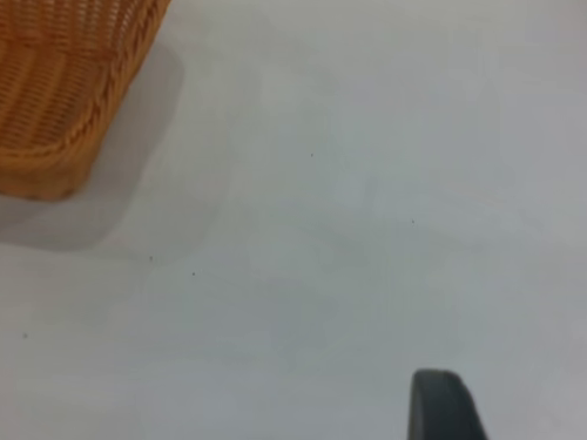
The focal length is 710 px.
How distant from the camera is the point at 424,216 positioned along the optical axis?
1.697 ft

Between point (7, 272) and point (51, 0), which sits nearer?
point (7, 272)

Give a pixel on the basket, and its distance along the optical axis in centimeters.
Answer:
(19,72), 52.2 centimeters

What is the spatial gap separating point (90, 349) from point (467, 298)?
0.815 feet

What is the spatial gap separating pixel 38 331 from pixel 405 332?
0.23 meters

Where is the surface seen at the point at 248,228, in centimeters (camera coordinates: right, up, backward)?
(-3.1, -0.6, -49.3)

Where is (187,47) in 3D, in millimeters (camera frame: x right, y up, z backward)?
(-85, 138, -575)

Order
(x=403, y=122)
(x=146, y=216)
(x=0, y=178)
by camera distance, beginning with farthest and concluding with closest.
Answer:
(x=403, y=122)
(x=146, y=216)
(x=0, y=178)

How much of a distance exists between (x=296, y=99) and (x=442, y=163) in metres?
0.12

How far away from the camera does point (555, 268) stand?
50.8 centimetres

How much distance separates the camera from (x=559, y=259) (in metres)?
0.51

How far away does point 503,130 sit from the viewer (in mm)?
570

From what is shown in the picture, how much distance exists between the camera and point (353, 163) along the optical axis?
53.5 cm

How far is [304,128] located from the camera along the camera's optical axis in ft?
1.79

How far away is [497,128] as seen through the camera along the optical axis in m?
0.57

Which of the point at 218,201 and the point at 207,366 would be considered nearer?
the point at 207,366

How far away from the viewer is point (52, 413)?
1.345ft

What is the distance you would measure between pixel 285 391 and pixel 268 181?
0.16 meters
